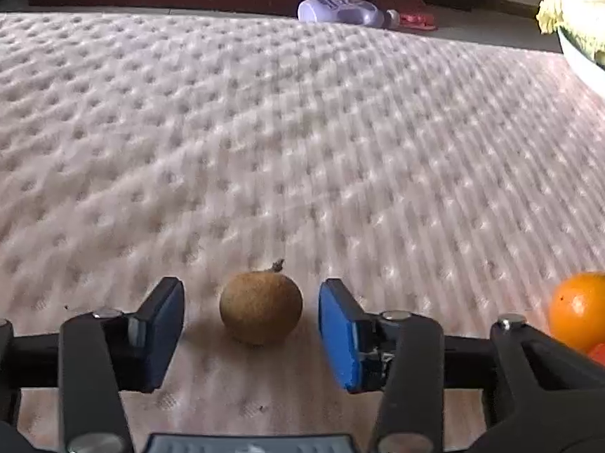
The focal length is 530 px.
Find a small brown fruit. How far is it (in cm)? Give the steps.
Location: (262, 303)
Endpoints: (222, 319), (301, 294)
Size in the image = √((301 − 222)² + (319 − 294)²) = 83 px
Real size ≈ 2.7 cm
Distance = focal length × real size / size in the image = 530 × 2.7 / 83 = 17.2 cm
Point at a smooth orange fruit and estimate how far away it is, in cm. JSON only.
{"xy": [594, 309], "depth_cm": 15.2}
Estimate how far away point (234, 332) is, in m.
0.16
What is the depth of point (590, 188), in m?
0.25
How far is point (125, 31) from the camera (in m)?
0.35
